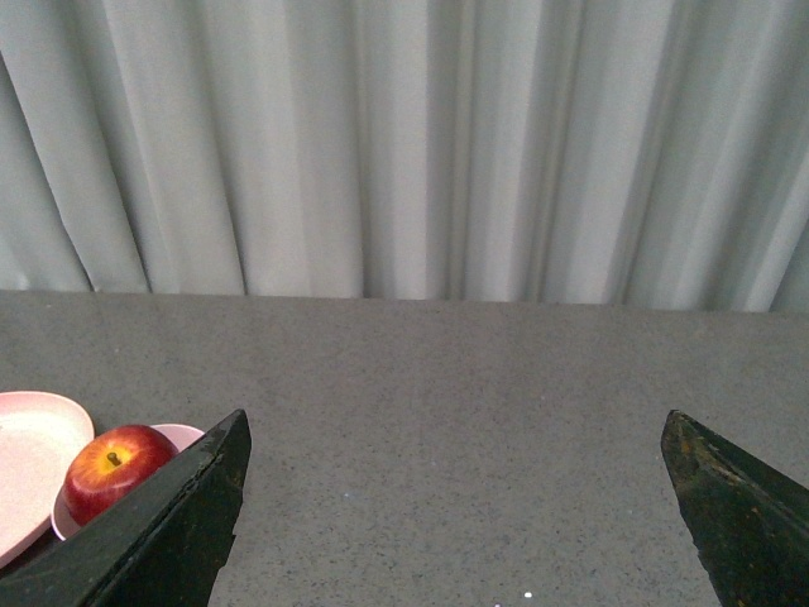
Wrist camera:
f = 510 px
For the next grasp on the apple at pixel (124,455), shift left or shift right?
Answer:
left
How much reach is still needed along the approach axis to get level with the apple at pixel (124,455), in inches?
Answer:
7.1 in
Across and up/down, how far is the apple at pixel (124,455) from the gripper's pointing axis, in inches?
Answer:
8.2 in to the left and 7.8 in down
